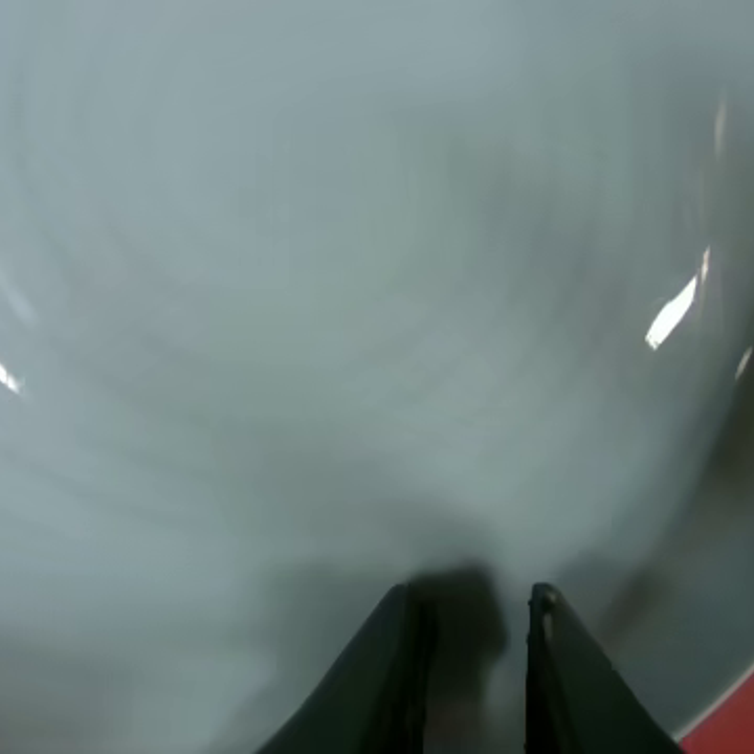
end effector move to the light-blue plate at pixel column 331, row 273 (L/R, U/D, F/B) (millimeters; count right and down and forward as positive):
(-19, -44, 19)
